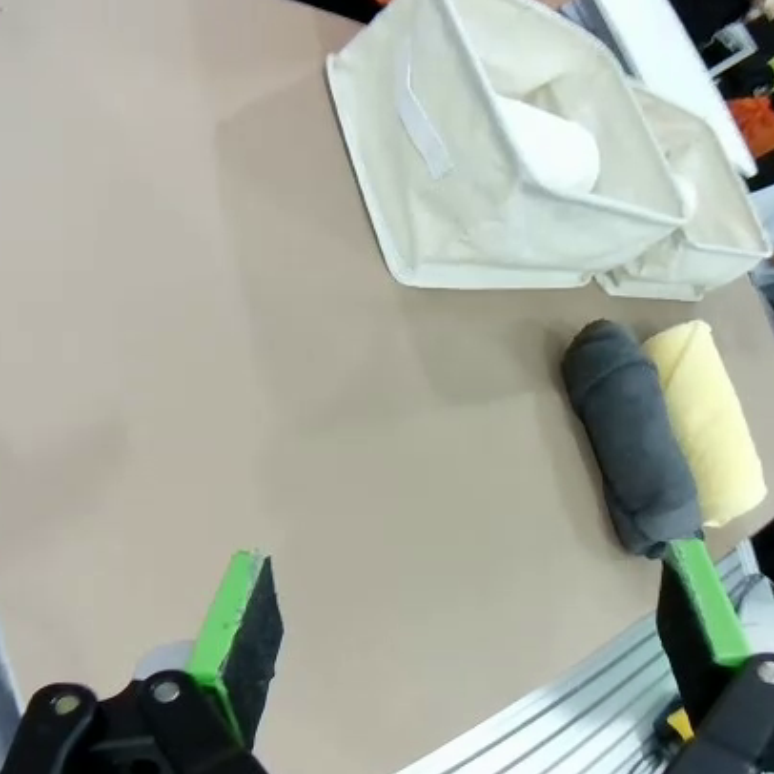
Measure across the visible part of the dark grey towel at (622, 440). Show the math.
Real span ≈ 6.8 cm
Opposite edges: (593, 451), (667, 425)
Span in pixels = √((667 - 593)² + (451 - 425)²) = 78 px
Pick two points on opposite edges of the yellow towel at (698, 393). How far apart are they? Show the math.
Real span ≈ 21.2 cm
Opposite edges: (676, 326), (740, 516)
Span in pixels = √((740 - 676)² + (516 - 326)²) = 200 px
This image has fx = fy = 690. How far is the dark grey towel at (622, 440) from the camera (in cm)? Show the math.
Distance = focal length × real span / span in pixels = 690 × 6.8 / 78 = 60.2 cm
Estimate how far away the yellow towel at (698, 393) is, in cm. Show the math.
Distance = focal length × real span / span in pixels = 690 × 21.2 / 200 = 73.1 cm
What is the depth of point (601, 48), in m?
0.644
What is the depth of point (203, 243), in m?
0.399
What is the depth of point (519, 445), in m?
0.538
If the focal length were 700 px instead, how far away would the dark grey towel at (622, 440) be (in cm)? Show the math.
Distance = focal length × real span / span in pixels = 700 × 6.8 / 78 = 61.0 cm
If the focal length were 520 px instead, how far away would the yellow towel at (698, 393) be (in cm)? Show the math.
Distance = focal length × real span / span in pixels = 520 × 21.2 / 200 = 55.1 cm
